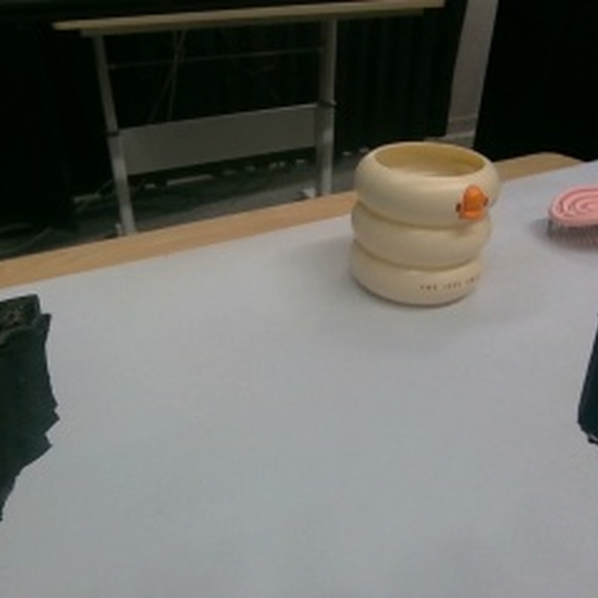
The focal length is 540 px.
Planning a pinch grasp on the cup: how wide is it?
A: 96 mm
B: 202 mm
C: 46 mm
A
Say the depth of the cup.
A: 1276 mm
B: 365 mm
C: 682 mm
B
